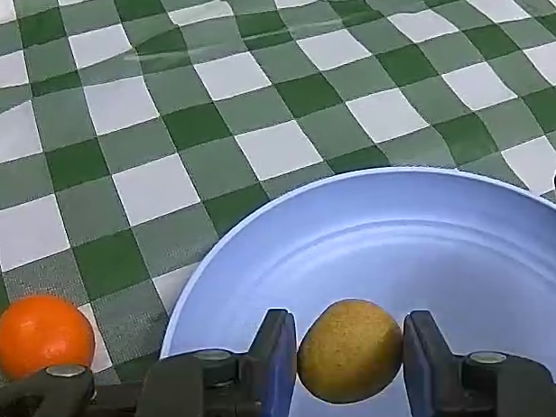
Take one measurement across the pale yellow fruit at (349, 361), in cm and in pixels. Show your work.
Physical size ≈ 2.3 cm
Opposite edges: (349, 300), (349, 403)
Size in pixels = 403 − 300 = 103 px
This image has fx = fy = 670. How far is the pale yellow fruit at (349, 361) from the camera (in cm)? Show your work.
Depth = focal length × physical size / size in pixels = 670 × 2.3 / 103 = 15.0 cm
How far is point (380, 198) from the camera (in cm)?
28.3
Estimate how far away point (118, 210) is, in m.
0.281
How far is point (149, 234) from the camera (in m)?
0.276
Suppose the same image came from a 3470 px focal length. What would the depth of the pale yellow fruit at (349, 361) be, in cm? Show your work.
Depth = focal length × physical size / size in pixels = 3470 × 2.3 / 103 = 77.5 cm
